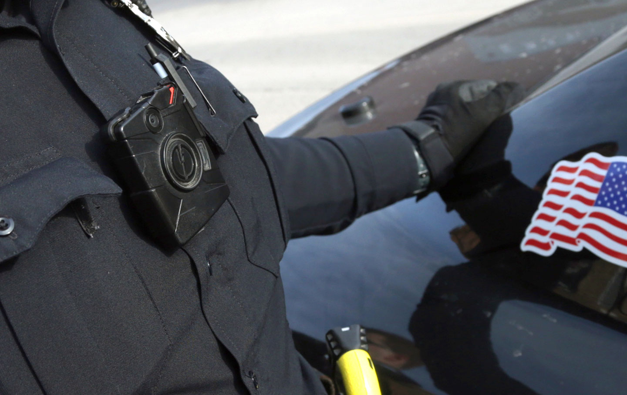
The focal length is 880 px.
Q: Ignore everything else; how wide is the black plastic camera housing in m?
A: 0.061 m
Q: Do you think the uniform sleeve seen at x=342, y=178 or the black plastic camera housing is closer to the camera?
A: the black plastic camera housing
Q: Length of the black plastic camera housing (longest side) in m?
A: 0.099 m
